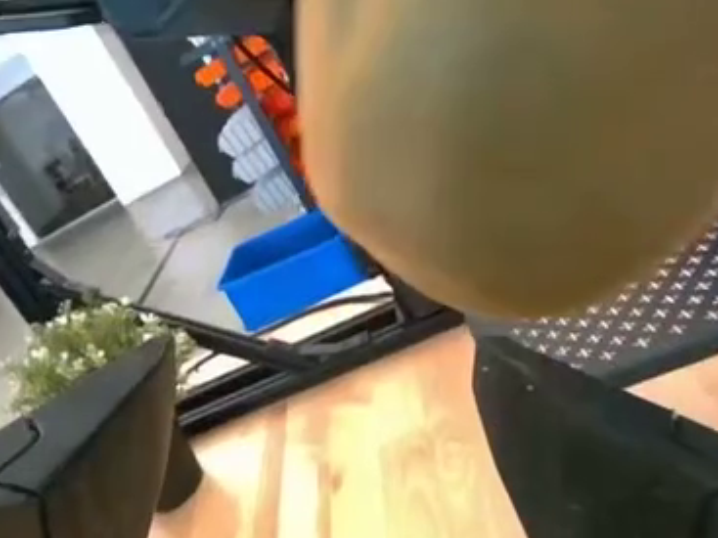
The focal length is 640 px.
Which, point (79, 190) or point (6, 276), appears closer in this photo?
point (6, 276)

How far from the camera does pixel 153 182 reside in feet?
15.984

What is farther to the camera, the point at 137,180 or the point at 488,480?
the point at 137,180

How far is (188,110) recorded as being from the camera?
14.170ft

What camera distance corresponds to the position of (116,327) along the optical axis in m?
0.548

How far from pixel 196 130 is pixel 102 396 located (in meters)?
4.580

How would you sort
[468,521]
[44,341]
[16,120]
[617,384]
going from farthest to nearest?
[16,120] → [44,341] → [468,521] → [617,384]

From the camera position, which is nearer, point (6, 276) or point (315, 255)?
point (6, 276)

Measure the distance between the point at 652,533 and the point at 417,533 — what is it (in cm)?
41.9

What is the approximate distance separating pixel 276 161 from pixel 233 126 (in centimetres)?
25.2

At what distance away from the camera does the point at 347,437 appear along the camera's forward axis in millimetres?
582

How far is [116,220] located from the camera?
198.74 inches

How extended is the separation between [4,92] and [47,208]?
945 mm

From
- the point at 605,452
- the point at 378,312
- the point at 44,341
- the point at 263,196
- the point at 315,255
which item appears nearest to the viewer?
the point at 605,452

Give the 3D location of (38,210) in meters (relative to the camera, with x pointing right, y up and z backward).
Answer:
(-2.590, 0.474, -4.761)

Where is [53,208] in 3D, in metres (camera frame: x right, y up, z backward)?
(-2.469, 0.491, -4.791)

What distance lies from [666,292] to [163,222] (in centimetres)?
491.5

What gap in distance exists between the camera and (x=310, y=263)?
7.421 ft

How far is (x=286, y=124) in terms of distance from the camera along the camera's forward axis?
2.725 metres

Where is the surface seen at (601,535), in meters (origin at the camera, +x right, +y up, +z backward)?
(0.028, -0.031, -0.079)

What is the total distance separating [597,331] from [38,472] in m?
0.319

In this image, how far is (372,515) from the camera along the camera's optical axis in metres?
0.490

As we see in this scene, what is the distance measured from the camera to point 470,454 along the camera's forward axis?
50.1 cm
